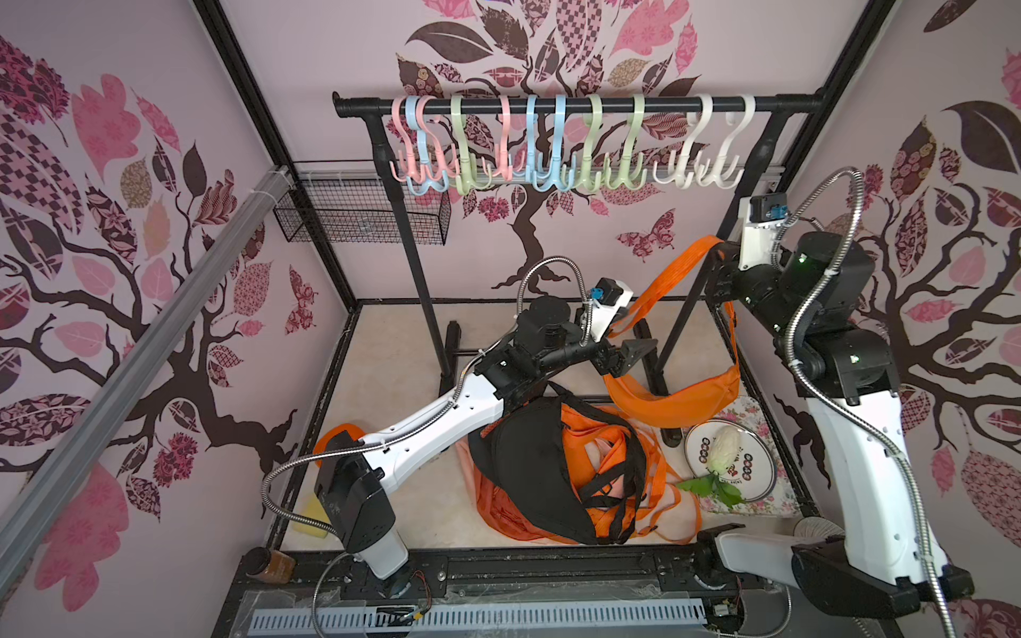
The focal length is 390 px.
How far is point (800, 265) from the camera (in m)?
0.403
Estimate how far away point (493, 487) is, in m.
0.782
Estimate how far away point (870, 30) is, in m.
0.718
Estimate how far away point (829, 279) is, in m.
0.386
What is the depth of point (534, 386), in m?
0.545
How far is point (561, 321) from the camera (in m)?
0.509
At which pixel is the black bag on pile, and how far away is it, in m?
(566, 463), 0.805 m
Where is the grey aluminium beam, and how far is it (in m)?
(101, 408), 0.497 m
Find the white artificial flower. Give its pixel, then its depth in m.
(724, 450), 0.866 m
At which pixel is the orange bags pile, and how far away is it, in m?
(541, 467), 0.774 m
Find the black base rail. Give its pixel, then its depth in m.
(647, 571), 0.759 m
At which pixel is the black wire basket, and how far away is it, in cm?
(346, 213), 123.5 cm
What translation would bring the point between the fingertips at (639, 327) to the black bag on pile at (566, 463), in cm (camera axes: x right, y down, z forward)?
-10.6, 28.0, 15.6
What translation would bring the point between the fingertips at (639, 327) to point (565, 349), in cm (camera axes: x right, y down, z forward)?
-13.4, 3.4, -7.2
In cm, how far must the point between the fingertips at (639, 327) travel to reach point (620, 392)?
19.7
